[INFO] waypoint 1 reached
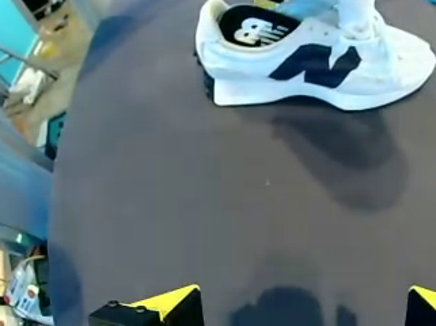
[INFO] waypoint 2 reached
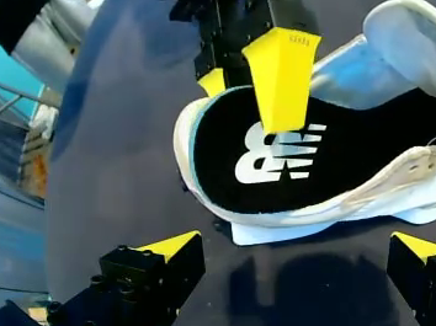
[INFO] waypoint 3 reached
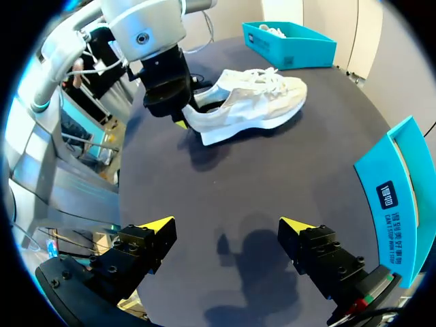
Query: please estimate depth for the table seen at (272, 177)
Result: 28.7 cm
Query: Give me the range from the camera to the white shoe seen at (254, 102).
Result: 26.3 cm
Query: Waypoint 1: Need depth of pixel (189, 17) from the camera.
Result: 44.1 cm
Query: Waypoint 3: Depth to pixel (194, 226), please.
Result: 27.8 cm
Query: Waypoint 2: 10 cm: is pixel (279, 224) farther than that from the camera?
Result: yes
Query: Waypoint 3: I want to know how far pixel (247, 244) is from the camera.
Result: 24.6 cm
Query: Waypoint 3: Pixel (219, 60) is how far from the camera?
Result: 51.8 cm
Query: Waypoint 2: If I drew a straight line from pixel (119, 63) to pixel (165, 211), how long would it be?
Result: 25.1 cm
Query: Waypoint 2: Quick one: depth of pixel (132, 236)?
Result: 25.2 cm
